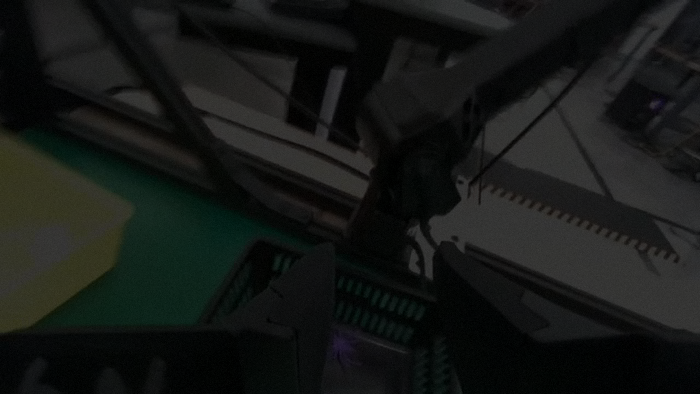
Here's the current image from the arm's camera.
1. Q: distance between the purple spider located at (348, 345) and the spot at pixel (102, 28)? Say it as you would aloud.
Twenty-nine centimetres
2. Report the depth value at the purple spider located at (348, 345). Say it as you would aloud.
Twenty-six centimetres
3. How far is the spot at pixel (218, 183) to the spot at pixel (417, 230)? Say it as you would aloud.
Eighteen centimetres
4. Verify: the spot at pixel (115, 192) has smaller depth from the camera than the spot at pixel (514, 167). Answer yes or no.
Yes
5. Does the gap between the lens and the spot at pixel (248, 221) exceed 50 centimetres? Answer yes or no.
No
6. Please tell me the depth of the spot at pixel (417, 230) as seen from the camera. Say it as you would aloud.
Thirty-two centimetres
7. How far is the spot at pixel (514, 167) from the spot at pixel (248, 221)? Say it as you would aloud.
Two hundred forty-four centimetres
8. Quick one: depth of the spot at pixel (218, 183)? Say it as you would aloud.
Thirty-two centimetres
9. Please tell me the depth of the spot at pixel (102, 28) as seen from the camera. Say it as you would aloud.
Twenty-six centimetres
